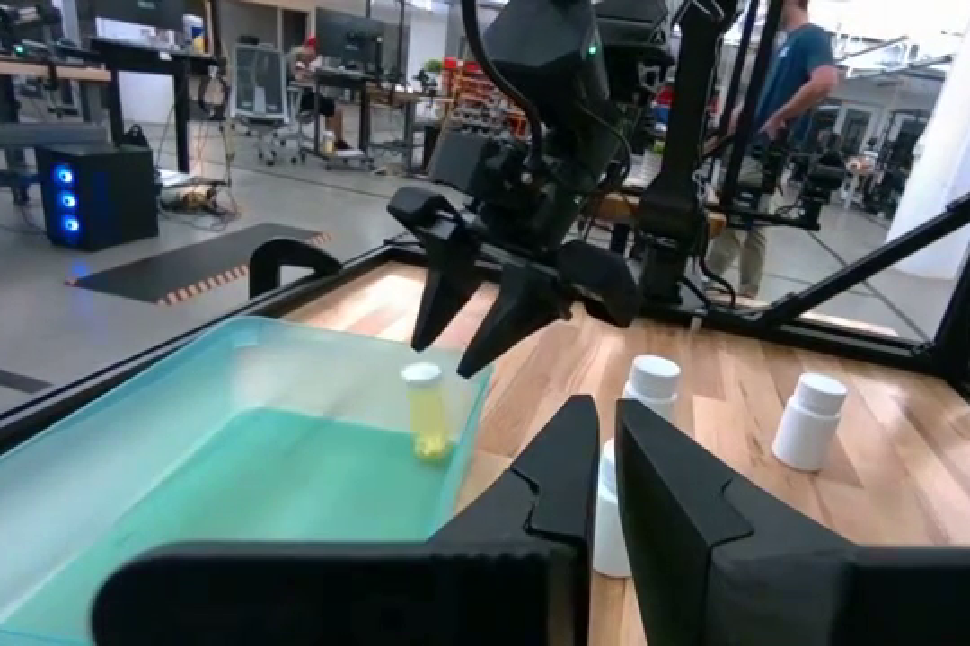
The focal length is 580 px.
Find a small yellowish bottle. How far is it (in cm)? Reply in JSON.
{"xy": [419, 374], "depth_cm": 38.2}
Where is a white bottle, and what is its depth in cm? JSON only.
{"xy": [811, 420], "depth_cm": 45.4}
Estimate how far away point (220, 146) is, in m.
5.208
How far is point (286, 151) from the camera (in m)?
5.517
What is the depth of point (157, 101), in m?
3.877
